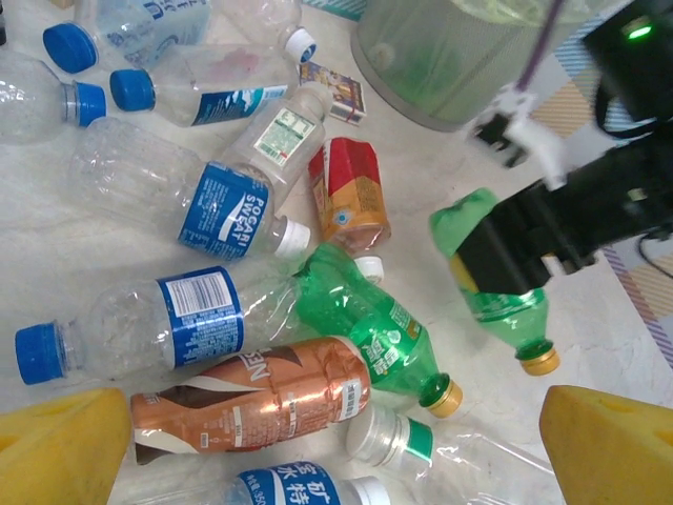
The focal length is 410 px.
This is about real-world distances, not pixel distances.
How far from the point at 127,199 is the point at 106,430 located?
0.667ft

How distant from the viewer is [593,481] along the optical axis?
2.98 inches

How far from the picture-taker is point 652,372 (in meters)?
0.553

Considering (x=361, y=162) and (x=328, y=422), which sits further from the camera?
(x=361, y=162)

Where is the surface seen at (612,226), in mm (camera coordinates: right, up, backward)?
(175, 17, -253)

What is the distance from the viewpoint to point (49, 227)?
0.270 meters

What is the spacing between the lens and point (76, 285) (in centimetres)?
26.2

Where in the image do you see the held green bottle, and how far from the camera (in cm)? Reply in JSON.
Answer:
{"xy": [514, 318], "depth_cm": 32.8}

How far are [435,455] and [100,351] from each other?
0.847 ft

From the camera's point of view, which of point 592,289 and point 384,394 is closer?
point 384,394

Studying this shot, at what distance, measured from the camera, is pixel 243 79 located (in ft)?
1.162

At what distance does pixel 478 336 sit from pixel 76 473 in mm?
401

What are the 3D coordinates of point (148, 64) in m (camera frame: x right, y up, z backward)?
(-0.160, 0.167, -0.361)

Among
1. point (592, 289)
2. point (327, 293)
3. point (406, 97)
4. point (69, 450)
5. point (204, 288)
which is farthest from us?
point (592, 289)

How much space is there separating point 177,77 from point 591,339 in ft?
1.810

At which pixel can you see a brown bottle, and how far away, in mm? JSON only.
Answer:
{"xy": [252, 400], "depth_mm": 227}

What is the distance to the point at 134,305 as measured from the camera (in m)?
0.224

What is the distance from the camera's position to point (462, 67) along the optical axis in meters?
0.480

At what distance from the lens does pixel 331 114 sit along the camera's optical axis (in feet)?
1.538
